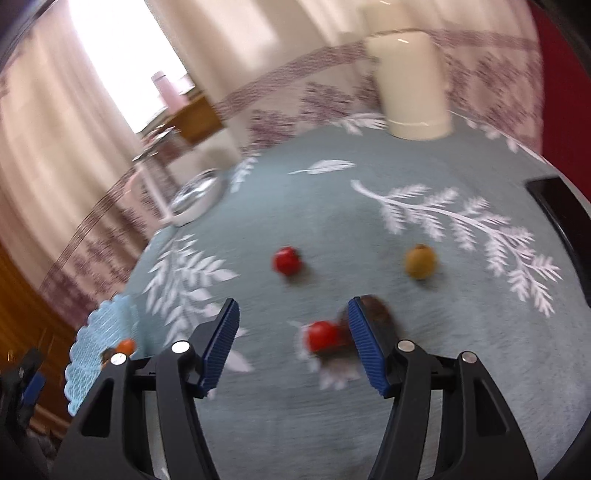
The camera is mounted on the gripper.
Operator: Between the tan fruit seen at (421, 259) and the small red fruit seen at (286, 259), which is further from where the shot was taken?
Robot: the small red fruit
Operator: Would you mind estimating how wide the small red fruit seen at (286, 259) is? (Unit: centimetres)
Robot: roughly 2.8cm
